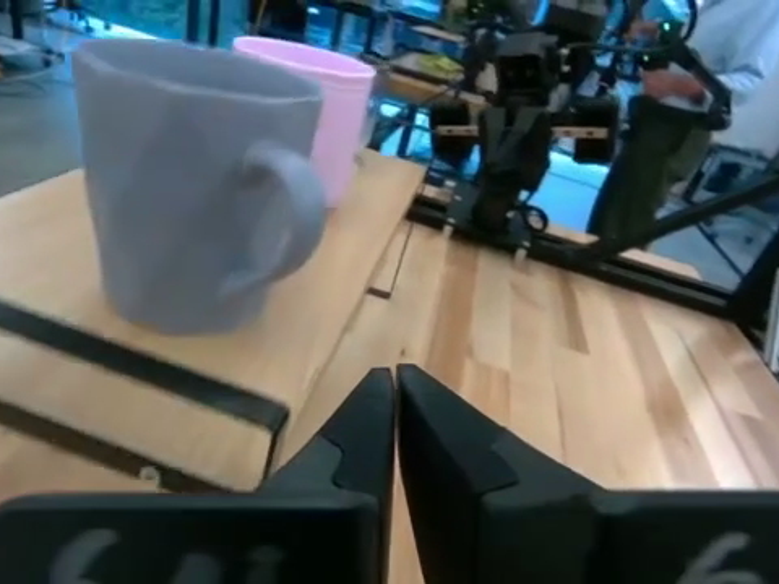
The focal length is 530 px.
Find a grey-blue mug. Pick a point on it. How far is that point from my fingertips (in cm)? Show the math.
Where the fingertips would meet: at (391, 389), depth ≈ 11.0 cm
Grey-blue mug: at (200, 185), depth ≈ 17.6 cm
Forward = object depth - fingertip depth = 17.6 - 11.0 = 6.6 cm
Right of the fingertips ≈ -5.8 cm
Down from the fingertips ≈ -5.7 cm
Straight-line distance = sqrt(forward^2 + right^2 + down^2) = sqrt(6.6^2 + (-5.8)^2 + (-5.7)^2) = 10.5 cm
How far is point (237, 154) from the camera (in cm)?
17.2
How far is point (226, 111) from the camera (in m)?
0.163
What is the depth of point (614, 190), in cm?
228.0
